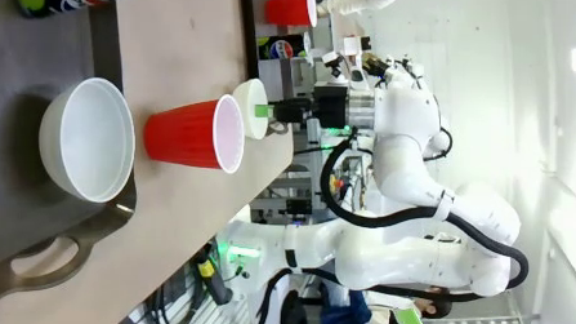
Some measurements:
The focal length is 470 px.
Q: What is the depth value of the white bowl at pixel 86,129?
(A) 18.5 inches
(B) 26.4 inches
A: A
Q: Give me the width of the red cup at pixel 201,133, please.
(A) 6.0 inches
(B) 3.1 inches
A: B
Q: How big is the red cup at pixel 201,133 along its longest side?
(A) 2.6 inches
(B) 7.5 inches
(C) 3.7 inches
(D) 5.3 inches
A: D
